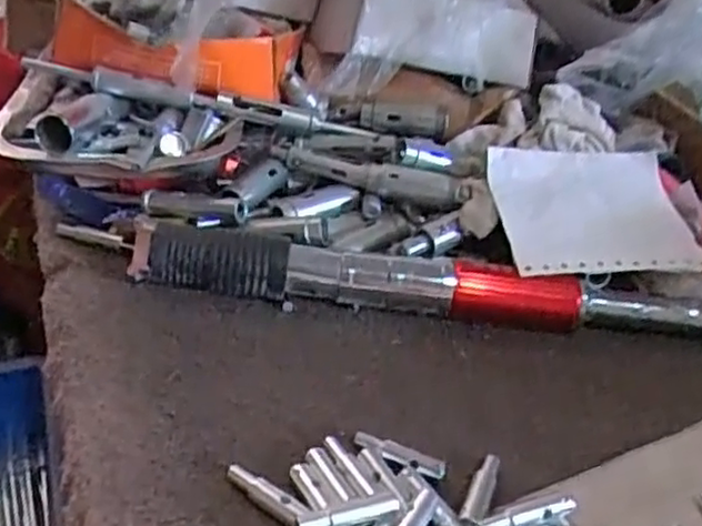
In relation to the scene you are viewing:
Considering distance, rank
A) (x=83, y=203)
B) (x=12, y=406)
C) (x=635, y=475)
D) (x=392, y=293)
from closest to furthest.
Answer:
(x=635, y=475) < (x=392, y=293) < (x=83, y=203) < (x=12, y=406)

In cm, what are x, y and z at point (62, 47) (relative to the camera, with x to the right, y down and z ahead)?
(-24.4, -18.3, 64.5)

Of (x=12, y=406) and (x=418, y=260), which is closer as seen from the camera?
(x=418, y=260)

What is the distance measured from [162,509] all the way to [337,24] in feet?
1.501

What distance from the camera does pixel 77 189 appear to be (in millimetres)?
582

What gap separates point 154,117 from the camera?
1.947 feet

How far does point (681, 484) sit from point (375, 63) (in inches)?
14.46

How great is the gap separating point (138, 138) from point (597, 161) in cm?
35.4

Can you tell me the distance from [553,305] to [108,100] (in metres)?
0.371

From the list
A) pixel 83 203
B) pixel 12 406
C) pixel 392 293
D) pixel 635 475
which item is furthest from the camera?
pixel 12 406

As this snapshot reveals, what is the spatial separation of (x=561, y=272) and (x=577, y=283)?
0.048ft

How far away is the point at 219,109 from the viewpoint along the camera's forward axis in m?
0.587

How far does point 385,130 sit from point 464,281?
163 millimetres

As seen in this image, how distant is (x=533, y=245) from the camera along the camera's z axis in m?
0.535

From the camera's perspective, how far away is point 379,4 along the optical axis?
615mm

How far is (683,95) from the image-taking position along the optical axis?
28.81 inches

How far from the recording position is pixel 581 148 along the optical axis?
0.623 meters

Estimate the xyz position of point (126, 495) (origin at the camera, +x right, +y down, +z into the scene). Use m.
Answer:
(-0.115, 0.119, 0.390)

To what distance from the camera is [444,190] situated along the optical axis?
1.970ft

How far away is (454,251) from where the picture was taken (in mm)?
550

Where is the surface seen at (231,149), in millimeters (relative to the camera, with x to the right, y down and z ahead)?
(-90, -86, 580)

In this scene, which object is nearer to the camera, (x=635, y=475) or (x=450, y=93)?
(x=635, y=475)

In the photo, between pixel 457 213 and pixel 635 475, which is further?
pixel 457 213
